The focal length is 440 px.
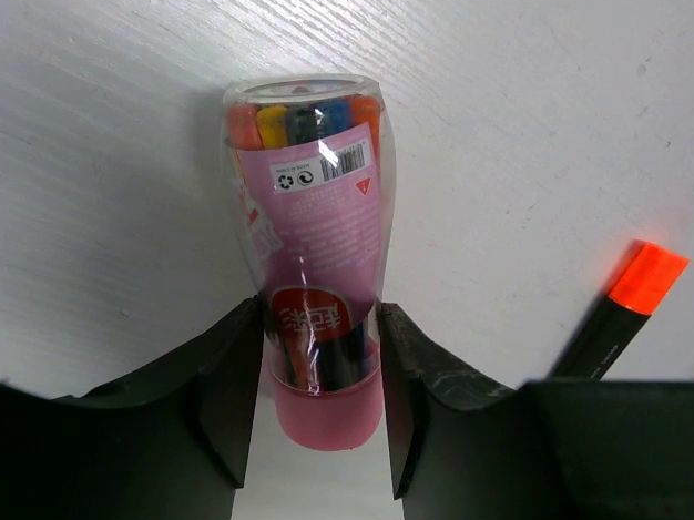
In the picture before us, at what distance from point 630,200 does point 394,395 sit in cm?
16.9

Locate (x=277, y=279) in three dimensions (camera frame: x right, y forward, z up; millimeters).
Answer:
(-19, 121, -6)

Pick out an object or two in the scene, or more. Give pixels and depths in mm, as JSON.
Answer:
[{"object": "pink cylinder", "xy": [314, 247], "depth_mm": 115}]

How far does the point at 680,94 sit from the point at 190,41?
0.644 feet

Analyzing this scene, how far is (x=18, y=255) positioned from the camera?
0.438 ft

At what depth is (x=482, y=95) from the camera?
0.159 metres

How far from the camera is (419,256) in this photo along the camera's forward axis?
18.0 cm

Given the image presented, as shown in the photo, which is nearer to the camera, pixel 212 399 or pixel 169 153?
pixel 212 399

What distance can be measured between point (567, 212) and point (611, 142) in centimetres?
3.3

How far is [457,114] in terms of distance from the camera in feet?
0.520

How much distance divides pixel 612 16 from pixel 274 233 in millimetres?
150

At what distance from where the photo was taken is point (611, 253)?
0.214 metres

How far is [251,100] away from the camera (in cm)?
10.8

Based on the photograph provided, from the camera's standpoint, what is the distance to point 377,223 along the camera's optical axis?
127mm

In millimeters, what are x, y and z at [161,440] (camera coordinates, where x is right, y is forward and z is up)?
(-26, 60, -25)

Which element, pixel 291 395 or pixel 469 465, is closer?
pixel 469 465

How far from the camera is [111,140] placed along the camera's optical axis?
12.8 cm

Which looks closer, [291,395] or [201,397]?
[201,397]
